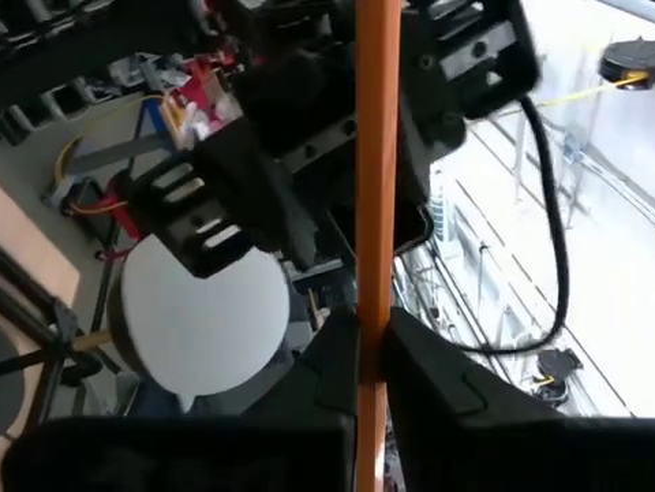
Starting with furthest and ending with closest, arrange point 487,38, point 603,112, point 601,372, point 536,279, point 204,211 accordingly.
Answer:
point 536,279
point 601,372
point 603,112
point 204,211
point 487,38

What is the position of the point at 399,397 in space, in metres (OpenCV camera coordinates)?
(0.014, 0.029, 0.083)

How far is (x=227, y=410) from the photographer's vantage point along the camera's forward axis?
2036mm

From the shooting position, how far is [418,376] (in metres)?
0.072

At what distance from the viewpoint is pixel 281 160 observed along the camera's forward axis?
0.191 metres

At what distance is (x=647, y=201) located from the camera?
8.312 ft

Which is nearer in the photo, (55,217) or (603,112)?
(55,217)

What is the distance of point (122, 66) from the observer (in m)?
1.876

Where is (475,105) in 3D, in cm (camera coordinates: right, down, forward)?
(6.7, -6.3, 19.9)

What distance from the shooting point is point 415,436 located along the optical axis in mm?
74

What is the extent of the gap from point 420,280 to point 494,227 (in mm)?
1075

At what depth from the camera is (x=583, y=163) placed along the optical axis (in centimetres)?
299.8

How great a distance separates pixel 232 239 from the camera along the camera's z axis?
0.221 metres

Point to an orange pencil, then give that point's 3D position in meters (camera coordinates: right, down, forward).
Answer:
[375, 151], at (0.009, -0.018, 0.083)

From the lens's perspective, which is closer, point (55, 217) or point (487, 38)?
point (487, 38)

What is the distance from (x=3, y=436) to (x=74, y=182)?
2.151m

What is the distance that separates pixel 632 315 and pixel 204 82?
9.998ft

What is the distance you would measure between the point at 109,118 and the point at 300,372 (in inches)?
137.11
